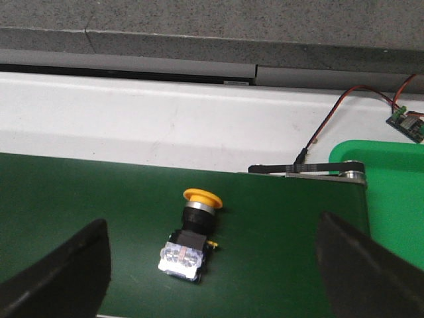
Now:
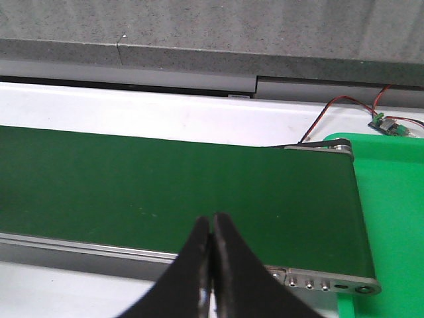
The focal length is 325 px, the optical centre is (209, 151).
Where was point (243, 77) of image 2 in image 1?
[240, 64]
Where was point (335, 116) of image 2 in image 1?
[349, 110]
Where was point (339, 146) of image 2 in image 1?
[351, 173]
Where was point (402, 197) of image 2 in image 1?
[420, 221]
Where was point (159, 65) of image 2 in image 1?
[139, 53]
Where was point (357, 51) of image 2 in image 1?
[381, 34]
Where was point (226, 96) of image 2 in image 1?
[222, 83]
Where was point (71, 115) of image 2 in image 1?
[44, 115]
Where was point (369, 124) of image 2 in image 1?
[388, 121]
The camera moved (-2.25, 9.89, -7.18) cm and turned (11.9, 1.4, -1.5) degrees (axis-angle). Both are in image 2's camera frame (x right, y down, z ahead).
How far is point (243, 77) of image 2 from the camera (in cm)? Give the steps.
Match in image 1: (240, 64)
Lens distortion: small
With the camera's turn undone = (240, 64) rotated by (-11.9, -1.4, 1.5) degrees = (232, 134)
Disparity in y = 134 - 77 = 57 px
Pixels from centre = 134 - 151 = -17 px
Depth = (focal length · move down - pixels from centre · move ahead) / disparity = (325 · 9.89 - (-17) · (-7.18)) / 57 = (3214.25 - 122.06) / 57 = 3092.19 / 57 = 54.2 cm
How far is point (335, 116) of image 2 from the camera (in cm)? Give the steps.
Match in image 1: (349, 110)
Lens distortion: small
With the camera's turn undone = (349, 110) rotated by (-11.9, -1.4, 1.5) degrees = (339, 181)
Disparity in y = 181 - 116 = 65 px
Pixels from centre = 181 - 151 = 30 px
Depth = (focal length · move down - pixels from centre · move ahead) / disparity = (325 · 9.89 - 30 · (-7.18)) / 65 = (3214.25 - (-215.4)) / 65 = 3429.65 / 65 = 52.8 cm
